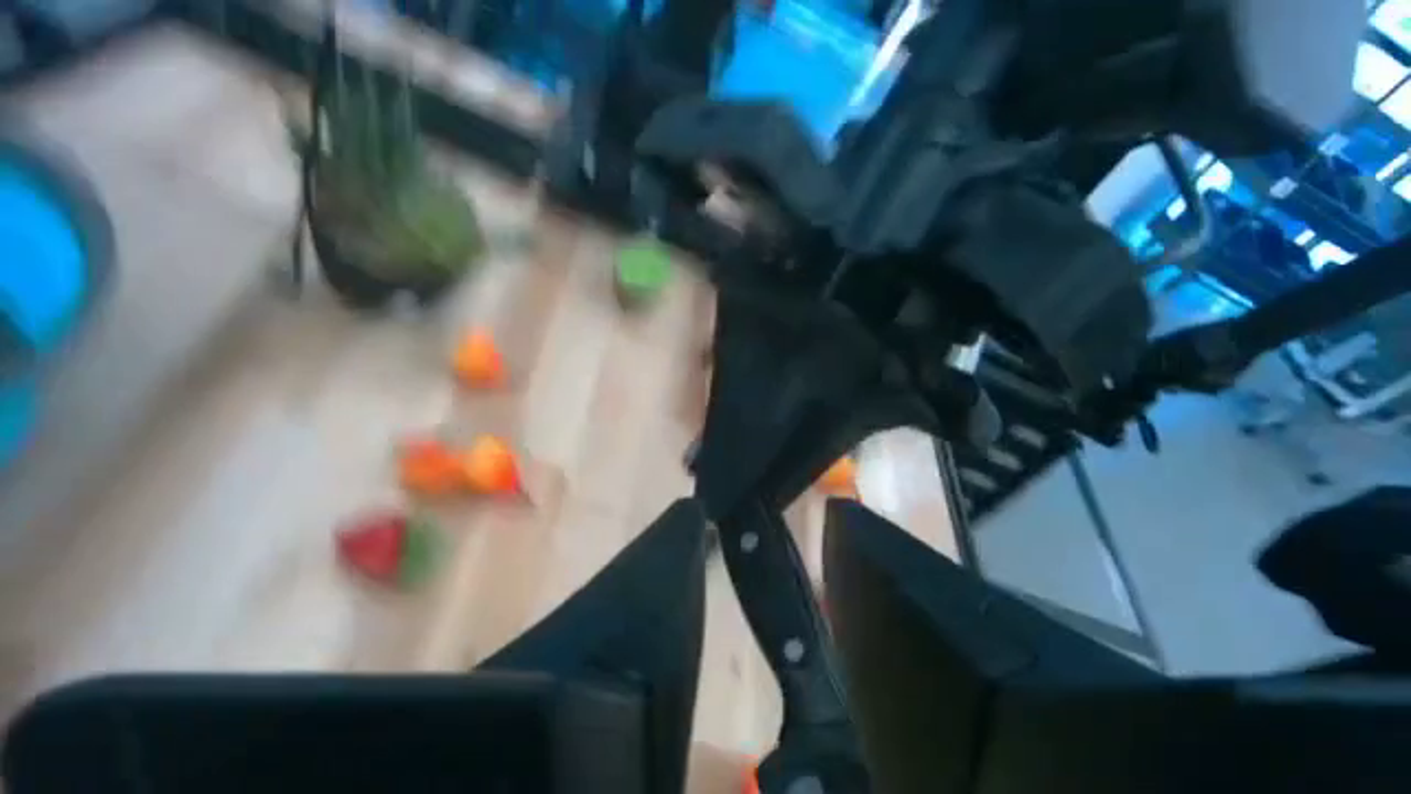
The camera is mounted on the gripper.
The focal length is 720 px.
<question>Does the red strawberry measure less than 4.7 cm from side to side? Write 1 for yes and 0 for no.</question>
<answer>1</answer>
